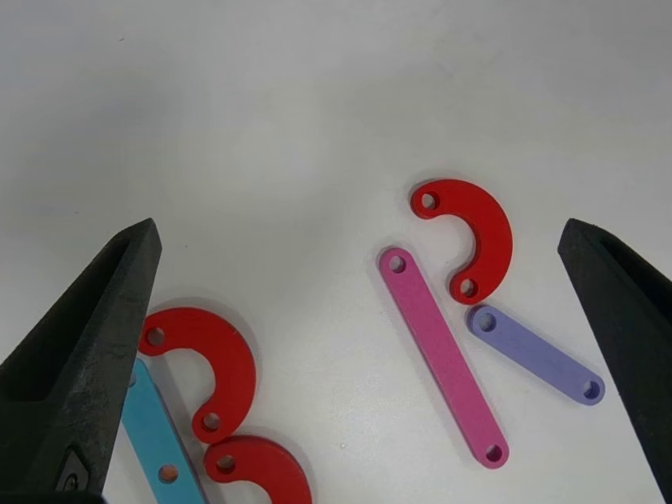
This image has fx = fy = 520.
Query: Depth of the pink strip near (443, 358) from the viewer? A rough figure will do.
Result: 274 mm
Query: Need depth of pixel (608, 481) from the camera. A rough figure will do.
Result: 290 mm
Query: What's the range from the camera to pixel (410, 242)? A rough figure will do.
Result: 278 mm
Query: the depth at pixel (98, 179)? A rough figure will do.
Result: 256 mm
